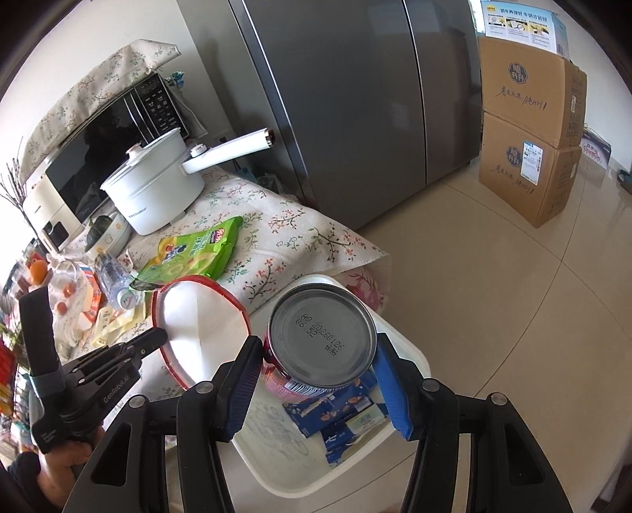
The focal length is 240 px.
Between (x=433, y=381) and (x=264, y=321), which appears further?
(x=264, y=321)

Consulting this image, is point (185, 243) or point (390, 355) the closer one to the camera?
point (390, 355)

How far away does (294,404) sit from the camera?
44.3cm

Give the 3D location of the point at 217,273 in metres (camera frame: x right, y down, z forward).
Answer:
(-0.131, -0.006, 0.300)

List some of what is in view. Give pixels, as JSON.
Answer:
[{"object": "white bin", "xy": [411, 355]}]

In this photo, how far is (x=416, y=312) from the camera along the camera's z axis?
1.760 feet

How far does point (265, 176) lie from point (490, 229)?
0.731m

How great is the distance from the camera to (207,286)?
0.190 metres

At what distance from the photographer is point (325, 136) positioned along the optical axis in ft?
1.490

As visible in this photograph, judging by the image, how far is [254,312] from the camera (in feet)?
0.998

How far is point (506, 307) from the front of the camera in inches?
18.50

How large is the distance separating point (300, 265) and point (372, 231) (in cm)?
46.7

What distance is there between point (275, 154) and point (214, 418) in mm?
652

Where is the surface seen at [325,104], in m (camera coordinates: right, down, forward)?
(0.016, -0.353, 0.405)

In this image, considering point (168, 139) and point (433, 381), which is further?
point (168, 139)

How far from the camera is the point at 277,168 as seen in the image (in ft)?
2.135

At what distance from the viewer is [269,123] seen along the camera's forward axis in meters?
0.483

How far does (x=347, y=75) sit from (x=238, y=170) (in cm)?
72.3
